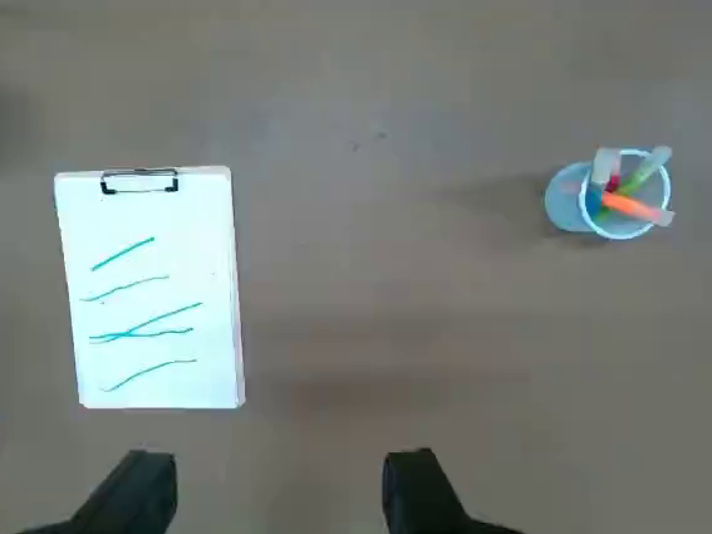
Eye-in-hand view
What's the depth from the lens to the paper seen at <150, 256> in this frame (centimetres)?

61.2 cm

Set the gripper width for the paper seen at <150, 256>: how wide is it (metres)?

0.217 m

